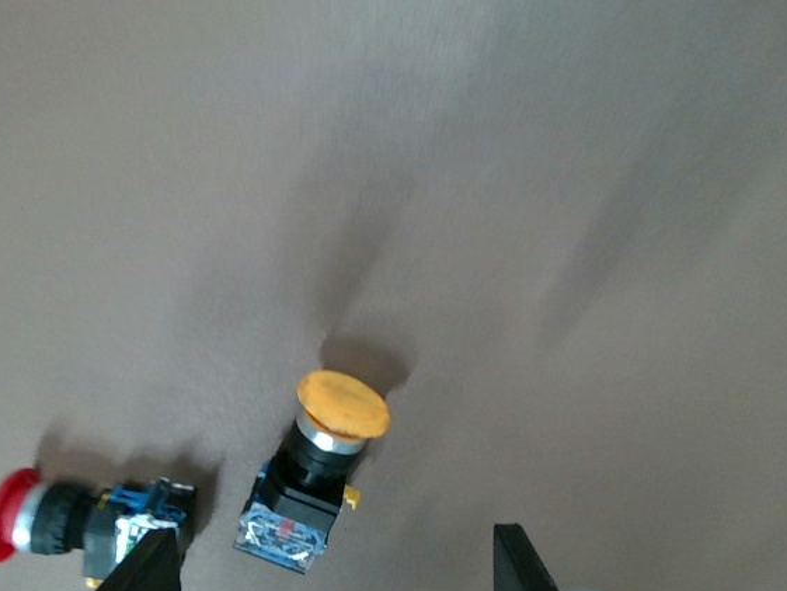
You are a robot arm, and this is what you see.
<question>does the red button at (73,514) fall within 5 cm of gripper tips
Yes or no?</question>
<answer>no</answer>
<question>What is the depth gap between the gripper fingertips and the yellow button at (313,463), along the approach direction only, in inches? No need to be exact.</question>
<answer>2 in more.</answer>
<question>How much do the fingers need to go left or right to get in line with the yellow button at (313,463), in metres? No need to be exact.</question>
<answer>Roughly 0.01 m to the left for the yellow button at (313,463).</answer>
